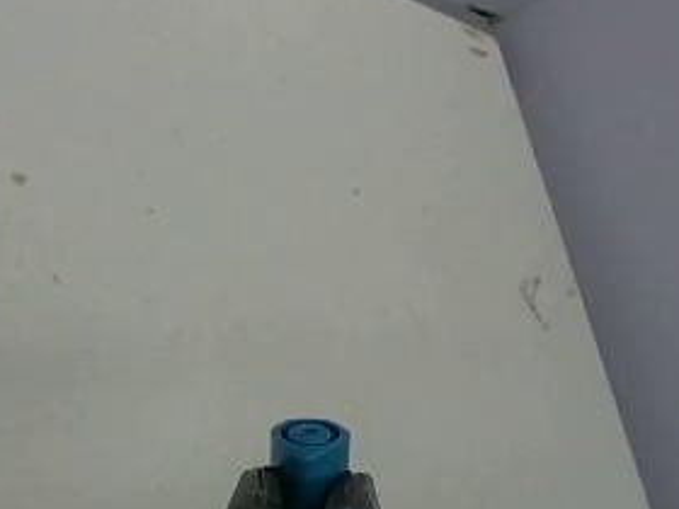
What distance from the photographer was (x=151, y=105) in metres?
0.504

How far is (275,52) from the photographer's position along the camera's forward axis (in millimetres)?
608

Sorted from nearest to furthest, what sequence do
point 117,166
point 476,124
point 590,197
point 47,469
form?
point 47,469 → point 117,166 → point 476,124 → point 590,197

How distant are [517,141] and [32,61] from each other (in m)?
0.488

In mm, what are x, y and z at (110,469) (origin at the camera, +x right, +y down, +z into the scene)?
(-96, 91, 396)

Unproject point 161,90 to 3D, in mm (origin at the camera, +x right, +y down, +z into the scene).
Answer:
(-94, -86, 513)

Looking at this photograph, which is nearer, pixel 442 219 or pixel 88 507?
pixel 88 507

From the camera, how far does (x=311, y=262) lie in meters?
0.553

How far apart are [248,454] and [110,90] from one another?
19.4 cm

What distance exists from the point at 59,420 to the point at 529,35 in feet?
2.244

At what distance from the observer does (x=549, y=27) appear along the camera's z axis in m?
0.921

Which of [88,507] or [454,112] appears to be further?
[454,112]

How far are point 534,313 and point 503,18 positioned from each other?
1.144ft

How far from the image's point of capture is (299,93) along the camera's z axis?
2.005 feet

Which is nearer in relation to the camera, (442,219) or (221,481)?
(221,481)

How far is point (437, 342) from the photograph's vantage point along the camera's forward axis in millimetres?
621

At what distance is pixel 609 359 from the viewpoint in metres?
0.854

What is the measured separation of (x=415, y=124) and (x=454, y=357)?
0.602 feet

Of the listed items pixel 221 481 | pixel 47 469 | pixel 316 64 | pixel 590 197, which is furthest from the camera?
pixel 590 197

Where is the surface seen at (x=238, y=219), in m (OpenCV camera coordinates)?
(-0.054, -0.018, 0.521)

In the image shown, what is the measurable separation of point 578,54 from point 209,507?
63.0 cm

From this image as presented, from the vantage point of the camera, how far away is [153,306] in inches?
17.74

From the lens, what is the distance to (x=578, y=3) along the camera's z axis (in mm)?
904
